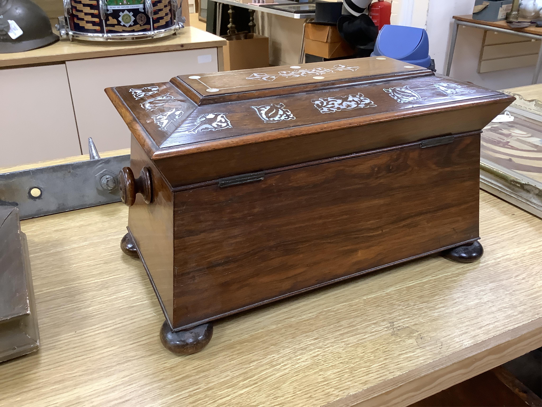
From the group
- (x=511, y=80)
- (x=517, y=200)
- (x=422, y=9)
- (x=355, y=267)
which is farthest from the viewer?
(x=511, y=80)

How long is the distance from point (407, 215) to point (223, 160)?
12.9 inches

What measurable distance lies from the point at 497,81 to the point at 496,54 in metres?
0.25

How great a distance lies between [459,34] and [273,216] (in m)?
2.88

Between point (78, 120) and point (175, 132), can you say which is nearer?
point (175, 132)

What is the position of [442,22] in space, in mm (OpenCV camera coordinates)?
(1086, -1141, 2717)

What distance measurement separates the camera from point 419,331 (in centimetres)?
59

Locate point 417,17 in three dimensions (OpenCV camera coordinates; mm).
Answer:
(907, -1146, 2652)

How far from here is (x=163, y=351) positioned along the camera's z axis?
562 millimetres

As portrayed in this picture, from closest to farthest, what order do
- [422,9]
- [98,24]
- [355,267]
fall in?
[355,267], [98,24], [422,9]

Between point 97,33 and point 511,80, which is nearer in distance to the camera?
point 97,33

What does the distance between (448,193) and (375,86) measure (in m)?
0.21

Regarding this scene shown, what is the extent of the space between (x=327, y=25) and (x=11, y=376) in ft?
7.75

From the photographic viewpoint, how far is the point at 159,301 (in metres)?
0.61

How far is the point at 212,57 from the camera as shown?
83.6 inches

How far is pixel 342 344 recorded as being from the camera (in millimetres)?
572

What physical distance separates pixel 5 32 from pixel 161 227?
1646 millimetres

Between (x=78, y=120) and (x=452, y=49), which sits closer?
(x=78, y=120)

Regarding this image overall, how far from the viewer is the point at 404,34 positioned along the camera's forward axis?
5.05 ft

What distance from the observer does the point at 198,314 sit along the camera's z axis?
0.56m

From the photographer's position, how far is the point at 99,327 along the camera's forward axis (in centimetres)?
59

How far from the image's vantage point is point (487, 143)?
1.04 meters

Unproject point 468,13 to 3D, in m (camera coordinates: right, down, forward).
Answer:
(1.29, -1.23, 2.80)
